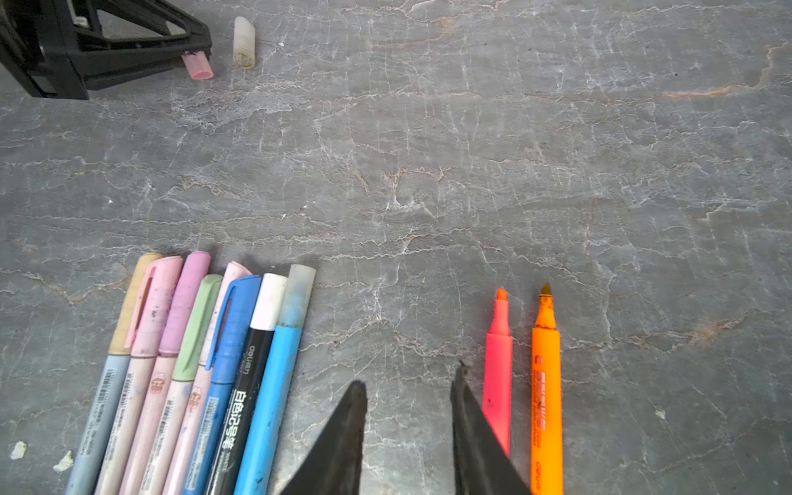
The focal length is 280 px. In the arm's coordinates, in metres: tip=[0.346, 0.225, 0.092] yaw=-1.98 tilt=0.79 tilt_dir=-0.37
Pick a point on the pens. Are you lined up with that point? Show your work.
Pens: at (266, 385)
Going straight down, the gripper lands at: (409, 373)
Error right in the image ≈ -0.081 m
Error up in the image ≈ -0.006 m
Image right, in the arm's axes = (cos(yaw), sin(yaw)) = (cos(-1.98), sin(-1.98)) = (-0.398, -0.917)
Image up, in the arm's axes = (-sin(yaw), cos(yaw)) = (0.917, -0.398)
Move = error right × image right + error up × image up = -0.081 × (-0.398, -0.917) + (-0.006) × (0.917, -0.398) = (0.027, 0.077) m
Goal = tip + move = (0.346, 0.225) + (0.027, 0.077) = (0.373, 0.302) m
Length of the move = √(0.027² + 0.077²) = 0.082 m
Lined up (within 0.02 m)? 0.082 ≥ 0.02, so no
